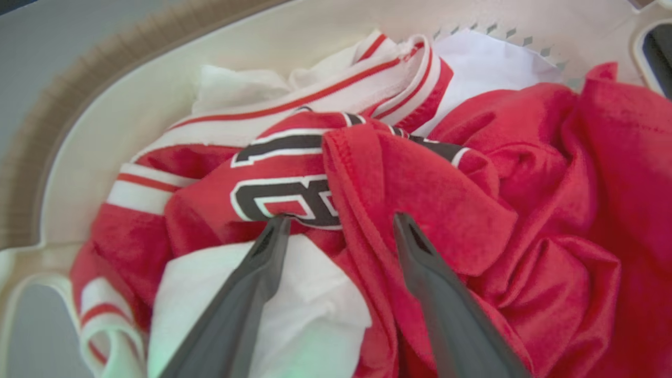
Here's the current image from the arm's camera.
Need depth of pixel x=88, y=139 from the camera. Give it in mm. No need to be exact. about 101 mm
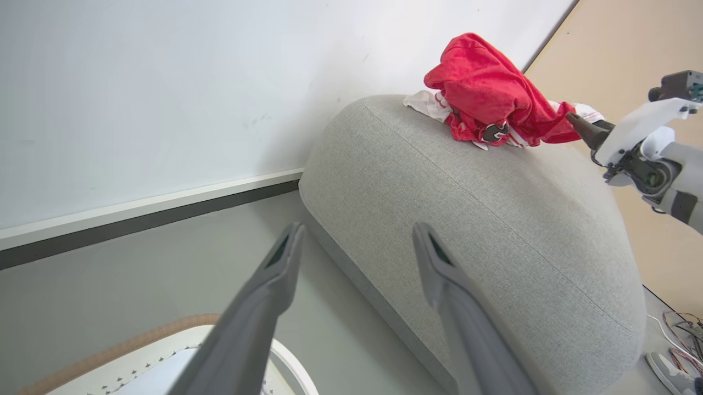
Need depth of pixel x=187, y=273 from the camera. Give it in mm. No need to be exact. about 449 mm
